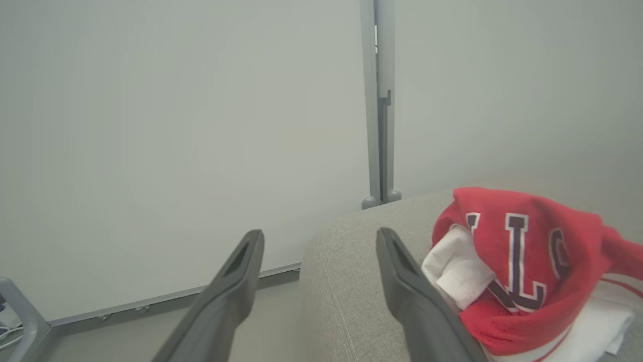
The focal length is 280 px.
<question>So how far away from us is the point at x=289, y=68 in this picture? Tell me briefly.</question>
<answer>It's about 0.625 metres away.</answer>
<question>Distance from the point at x=289, y=68 to the point at x=354, y=88? Tell me briefly.</question>
<answer>Just about 0.154 metres.</answer>
<question>Depth of the point at x=135, y=208 from the viewer? Tell me briefly.</question>
<answer>Maybe 0.639 metres.</answer>
